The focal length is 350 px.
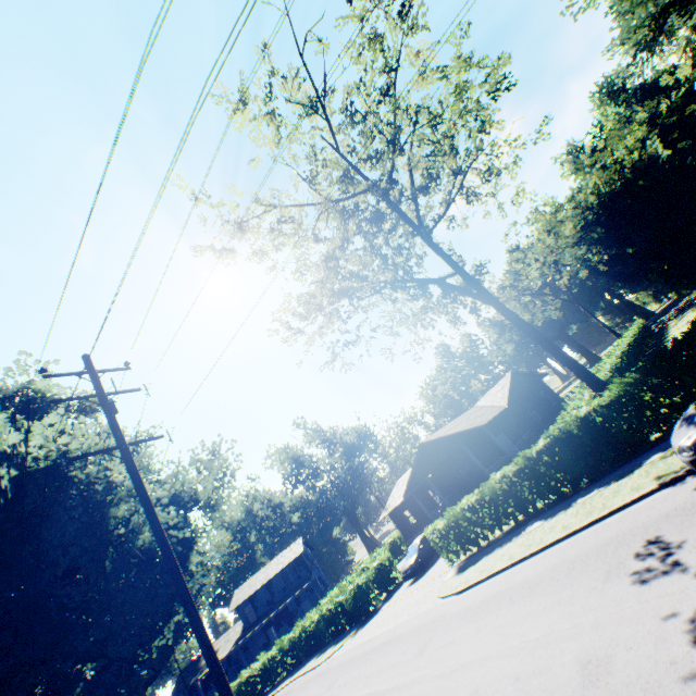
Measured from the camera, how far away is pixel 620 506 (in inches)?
396

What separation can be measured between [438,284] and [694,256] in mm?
40174

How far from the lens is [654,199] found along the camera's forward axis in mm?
40156

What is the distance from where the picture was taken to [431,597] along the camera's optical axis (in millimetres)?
16672

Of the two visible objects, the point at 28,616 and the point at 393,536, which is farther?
the point at 393,536

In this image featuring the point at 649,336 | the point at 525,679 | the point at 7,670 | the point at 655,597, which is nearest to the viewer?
the point at 655,597

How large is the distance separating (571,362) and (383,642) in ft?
52.0

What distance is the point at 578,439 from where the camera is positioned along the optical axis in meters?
13.9

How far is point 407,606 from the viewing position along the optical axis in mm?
18594

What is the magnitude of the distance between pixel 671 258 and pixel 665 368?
41697 millimetres

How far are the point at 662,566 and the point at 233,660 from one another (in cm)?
5394

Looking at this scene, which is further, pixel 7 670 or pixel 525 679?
pixel 7 670

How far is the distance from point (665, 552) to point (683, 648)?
2603 millimetres

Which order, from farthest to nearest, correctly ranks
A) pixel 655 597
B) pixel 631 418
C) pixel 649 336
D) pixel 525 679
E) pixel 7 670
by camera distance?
pixel 649 336 > pixel 7 670 > pixel 631 418 > pixel 525 679 > pixel 655 597

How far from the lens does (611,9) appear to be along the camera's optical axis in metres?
38.1

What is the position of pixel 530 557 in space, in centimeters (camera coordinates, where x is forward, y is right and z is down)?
(1208, 632, 727)

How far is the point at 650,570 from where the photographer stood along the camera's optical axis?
22.6ft

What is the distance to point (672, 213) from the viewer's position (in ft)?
131

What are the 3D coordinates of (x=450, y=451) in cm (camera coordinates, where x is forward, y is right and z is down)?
(2766, 817, 825)

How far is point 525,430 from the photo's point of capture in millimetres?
28328

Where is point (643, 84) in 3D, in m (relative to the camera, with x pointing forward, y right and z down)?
(54.34, 46.11, -41.18)

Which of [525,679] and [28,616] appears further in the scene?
[28,616]

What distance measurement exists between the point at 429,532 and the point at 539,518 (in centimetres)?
652
